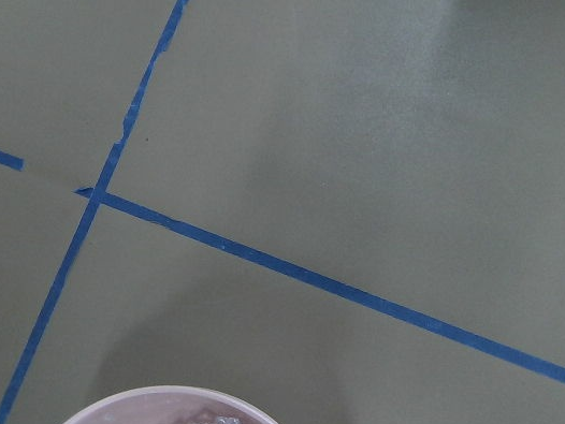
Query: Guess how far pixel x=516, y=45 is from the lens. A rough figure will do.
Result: Approx. 40cm
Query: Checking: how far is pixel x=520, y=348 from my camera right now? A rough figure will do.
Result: Approx. 36cm
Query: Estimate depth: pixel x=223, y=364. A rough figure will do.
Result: Approx. 37cm
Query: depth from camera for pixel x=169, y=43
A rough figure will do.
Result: Approx. 42cm
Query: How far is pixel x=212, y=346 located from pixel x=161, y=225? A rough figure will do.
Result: Approx. 10cm
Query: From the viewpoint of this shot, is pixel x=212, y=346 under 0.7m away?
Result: Yep
